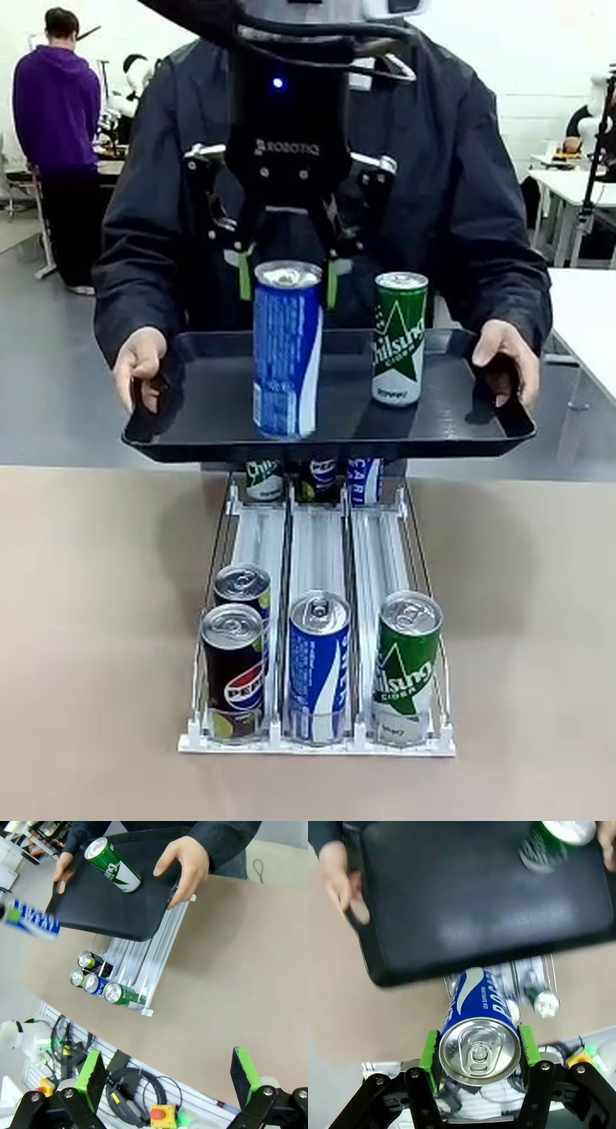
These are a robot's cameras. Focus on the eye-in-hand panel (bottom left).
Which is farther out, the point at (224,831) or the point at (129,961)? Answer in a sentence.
Checking the point at (224,831) against the point at (129,961), the farther from the camera turns out to be the point at (129,961).
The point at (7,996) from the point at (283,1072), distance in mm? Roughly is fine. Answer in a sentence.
In the real scene, the point at (7,996) and the point at (283,1072) are separated by 3015 millimeters, point to point.
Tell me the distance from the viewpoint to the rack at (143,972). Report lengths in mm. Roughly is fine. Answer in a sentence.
The estimated depth of the rack at (143,972) from the camera is 676 millimeters.
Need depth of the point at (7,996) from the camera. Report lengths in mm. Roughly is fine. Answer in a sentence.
From the viewpoint of this photo, the point at (7,996) is 2555 millimeters away.
